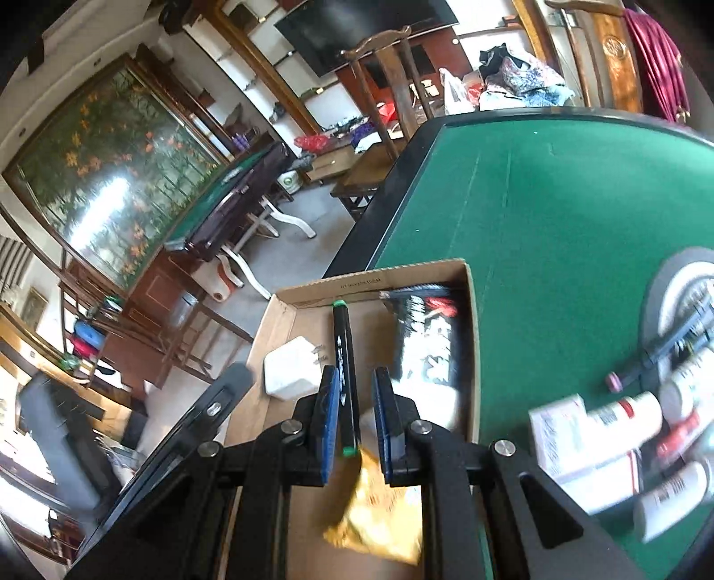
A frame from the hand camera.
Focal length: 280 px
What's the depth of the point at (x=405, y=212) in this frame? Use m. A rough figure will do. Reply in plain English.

Measured from the camera, the point at (x=405, y=212) is 0.3 m away.

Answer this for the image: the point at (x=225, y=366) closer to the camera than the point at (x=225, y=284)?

yes

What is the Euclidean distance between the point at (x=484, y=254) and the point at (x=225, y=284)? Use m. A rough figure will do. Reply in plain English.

A straight line from the point at (x=484, y=254) to the point at (x=225, y=284) would be 2.4 m long.

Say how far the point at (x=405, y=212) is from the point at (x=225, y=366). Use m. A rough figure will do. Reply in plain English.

Between the point at (x=405, y=212) and the point at (x=225, y=366), the distance is 1.8 m.

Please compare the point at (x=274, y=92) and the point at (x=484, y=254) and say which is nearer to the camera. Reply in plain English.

Comparing the point at (x=274, y=92) with the point at (x=484, y=254), the nearer to the camera is the point at (x=484, y=254).

